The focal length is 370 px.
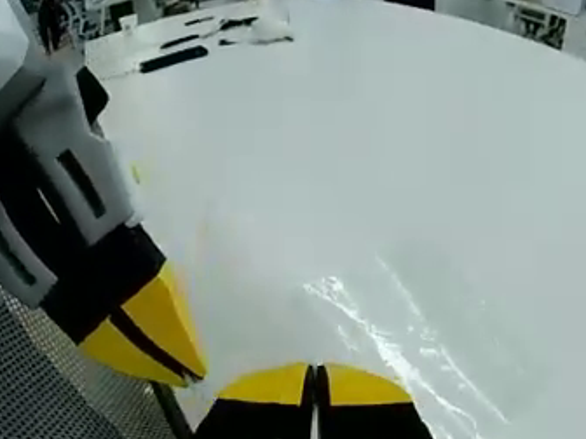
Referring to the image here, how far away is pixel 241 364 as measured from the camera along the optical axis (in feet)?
0.770

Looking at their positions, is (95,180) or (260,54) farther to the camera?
(260,54)

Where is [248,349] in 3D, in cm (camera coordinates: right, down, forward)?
(-3.1, 9.1, 24.5)

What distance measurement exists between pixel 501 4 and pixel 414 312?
105.02 inches

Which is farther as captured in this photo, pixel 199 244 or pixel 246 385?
pixel 199 244

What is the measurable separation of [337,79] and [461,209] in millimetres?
367

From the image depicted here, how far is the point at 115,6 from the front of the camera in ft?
11.585

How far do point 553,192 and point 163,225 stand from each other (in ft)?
1.380

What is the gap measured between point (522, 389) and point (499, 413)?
25mm

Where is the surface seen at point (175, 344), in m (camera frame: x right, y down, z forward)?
(-0.046, 0.049, 0.133)

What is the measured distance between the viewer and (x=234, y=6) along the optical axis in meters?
1.342

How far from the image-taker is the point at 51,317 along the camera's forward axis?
0.121 meters

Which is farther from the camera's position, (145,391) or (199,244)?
(199,244)

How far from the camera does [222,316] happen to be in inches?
10.47

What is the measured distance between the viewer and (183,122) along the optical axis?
0.509m

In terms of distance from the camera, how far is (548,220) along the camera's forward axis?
12.17 inches

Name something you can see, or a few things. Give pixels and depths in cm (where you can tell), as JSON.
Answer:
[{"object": "white table", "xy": [503, 140], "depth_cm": 42.6}, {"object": "clear resealable bag", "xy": [407, 331]}]

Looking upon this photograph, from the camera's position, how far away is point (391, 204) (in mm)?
348
